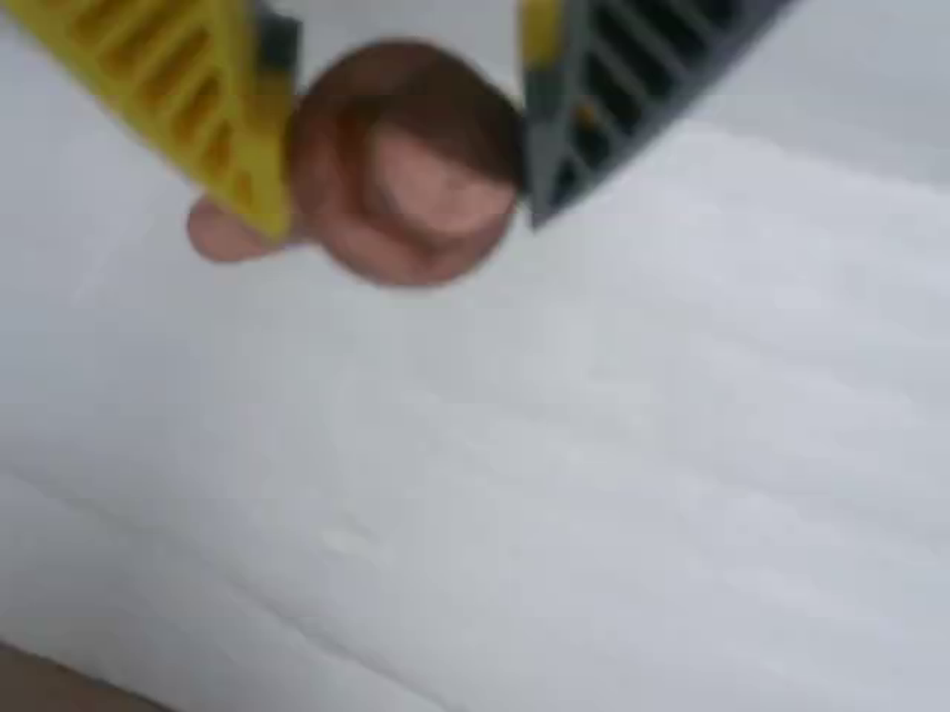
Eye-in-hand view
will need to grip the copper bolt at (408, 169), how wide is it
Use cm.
Roughly 3.1 centimeters
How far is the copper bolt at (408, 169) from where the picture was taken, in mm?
Roughly 87 millimeters
